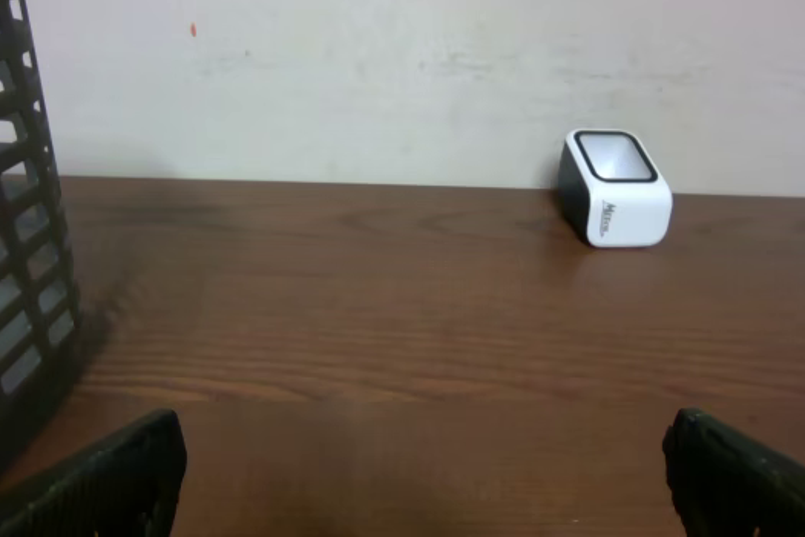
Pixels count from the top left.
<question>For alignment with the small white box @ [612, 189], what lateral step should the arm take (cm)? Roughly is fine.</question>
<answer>right 18 cm</answer>
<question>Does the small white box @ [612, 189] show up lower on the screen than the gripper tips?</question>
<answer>no</answer>
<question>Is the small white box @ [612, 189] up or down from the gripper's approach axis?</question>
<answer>down</answer>
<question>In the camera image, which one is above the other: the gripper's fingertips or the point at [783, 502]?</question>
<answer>the gripper's fingertips</answer>
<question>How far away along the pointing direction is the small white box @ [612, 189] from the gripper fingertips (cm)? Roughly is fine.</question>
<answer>about 38 cm</answer>
